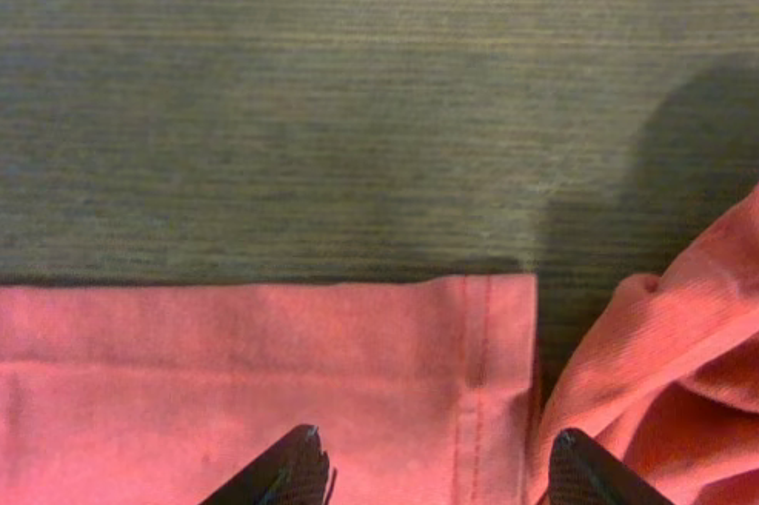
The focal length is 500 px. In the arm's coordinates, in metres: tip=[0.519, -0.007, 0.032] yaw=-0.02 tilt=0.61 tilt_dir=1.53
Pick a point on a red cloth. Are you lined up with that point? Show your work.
Red cloth: pixel (745, 379)
Spot straight below the gripper: (433, 428)
Offset right in the image ≈ 0.074 m
Offset up in the image ≈ 0.014 m
Image right, in the arm's axes = (cos(yaw), sin(yaw)) = (cos(-0.02), sin(-0.02)) = (1.000, -0.020)
Image up, in the arm's axes = (-sin(yaw), cos(yaw)) = (0.020, 1.000)
Move = offset right * image right + offset up * image up = 0.074 * (1.000, -0.020) + 0.014 * (0.020, 1.000) = (0.074, 0.013) m
New position = tip + move = (0.519, -0.007) + (0.074, 0.013) = (0.593, 0.006) m
Length of the move = sqrt(0.074^2 + 0.013^2) = 0.075 m
Lined up (within 0.02 m)? 0.075 >= 0.02, so no
